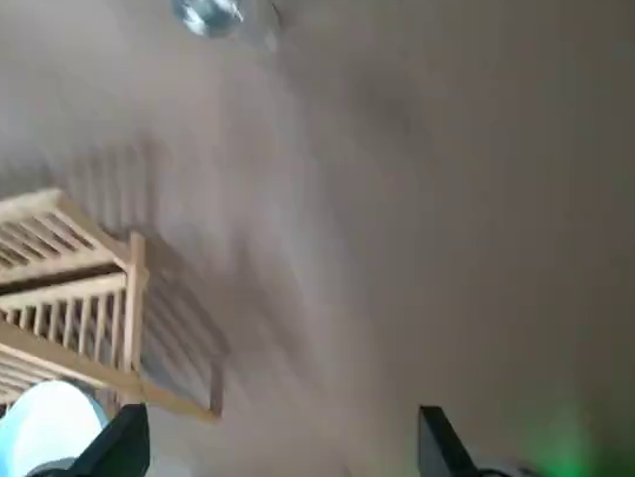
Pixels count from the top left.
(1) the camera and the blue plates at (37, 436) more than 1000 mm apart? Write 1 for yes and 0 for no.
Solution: 0
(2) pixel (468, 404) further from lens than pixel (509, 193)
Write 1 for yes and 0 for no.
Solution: 1
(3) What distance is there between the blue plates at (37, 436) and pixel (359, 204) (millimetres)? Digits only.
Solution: 441
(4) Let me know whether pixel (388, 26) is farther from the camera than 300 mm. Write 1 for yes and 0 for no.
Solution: 1
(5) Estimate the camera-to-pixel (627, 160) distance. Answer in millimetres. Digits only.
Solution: 503
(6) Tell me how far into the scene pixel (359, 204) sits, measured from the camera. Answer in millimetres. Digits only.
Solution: 546
